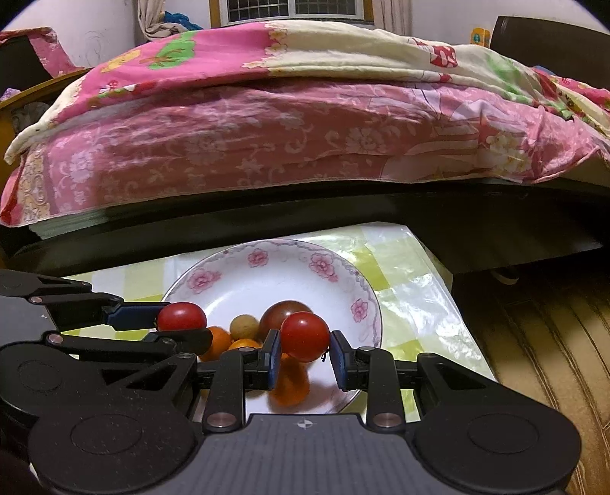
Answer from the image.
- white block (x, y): white block not visible
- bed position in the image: (266, 133)
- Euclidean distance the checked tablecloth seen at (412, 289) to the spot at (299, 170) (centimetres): 16.5
